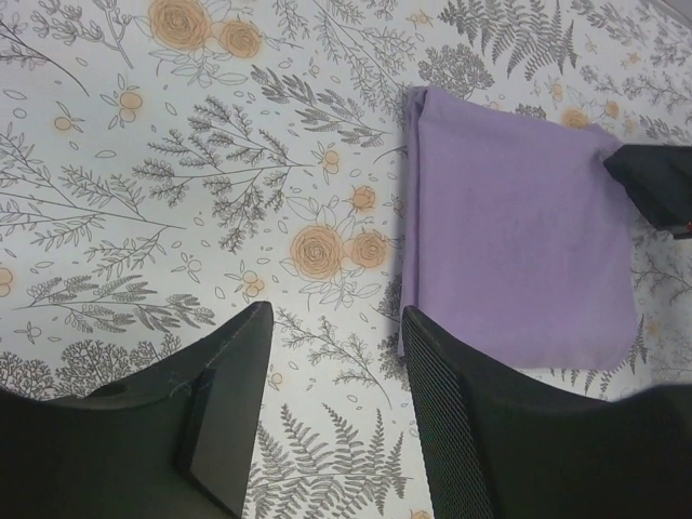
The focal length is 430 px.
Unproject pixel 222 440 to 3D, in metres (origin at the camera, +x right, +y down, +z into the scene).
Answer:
(-0.026, 0.040, 0.095)

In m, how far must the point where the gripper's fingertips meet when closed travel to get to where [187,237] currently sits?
0.164

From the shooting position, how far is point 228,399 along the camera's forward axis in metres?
0.100

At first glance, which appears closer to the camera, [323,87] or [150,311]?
[150,311]

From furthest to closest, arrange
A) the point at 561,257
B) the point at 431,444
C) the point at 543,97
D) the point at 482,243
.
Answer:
the point at 543,97 > the point at 561,257 > the point at 482,243 > the point at 431,444

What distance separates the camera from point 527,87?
38.6 cm

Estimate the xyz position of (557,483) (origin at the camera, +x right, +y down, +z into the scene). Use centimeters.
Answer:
(2.7, 2.7, 5.2)

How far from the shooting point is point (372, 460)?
31.2 cm

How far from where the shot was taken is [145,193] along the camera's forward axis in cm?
27.0

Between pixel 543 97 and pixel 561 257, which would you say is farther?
pixel 543 97

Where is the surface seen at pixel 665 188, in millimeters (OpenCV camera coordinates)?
(269, -61, 343)

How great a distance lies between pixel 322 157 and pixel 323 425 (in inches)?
7.63

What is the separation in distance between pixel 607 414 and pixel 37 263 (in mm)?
291

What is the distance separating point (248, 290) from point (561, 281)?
0.858 ft

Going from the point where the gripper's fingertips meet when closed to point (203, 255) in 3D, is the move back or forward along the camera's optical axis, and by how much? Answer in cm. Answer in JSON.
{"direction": "forward", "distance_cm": 13.1}

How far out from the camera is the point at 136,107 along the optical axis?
0.272m

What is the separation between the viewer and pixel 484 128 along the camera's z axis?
348 millimetres

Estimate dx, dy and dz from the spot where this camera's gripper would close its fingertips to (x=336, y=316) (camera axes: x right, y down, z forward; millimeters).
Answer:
(1, 20, 160)

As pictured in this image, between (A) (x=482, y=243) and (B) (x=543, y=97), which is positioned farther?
(B) (x=543, y=97)

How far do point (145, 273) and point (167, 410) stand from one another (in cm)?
22.4

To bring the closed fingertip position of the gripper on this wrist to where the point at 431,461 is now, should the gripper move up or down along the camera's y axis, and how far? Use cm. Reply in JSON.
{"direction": "down", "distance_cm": 3.1}

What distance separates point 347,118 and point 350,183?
5.0 centimetres

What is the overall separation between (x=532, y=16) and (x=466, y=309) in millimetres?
290

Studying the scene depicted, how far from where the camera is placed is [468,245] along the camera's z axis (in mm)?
331

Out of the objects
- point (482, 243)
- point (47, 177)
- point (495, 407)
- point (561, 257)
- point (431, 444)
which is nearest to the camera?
point (495, 407)

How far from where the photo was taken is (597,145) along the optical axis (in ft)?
1.270

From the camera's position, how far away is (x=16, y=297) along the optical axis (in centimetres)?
24.3
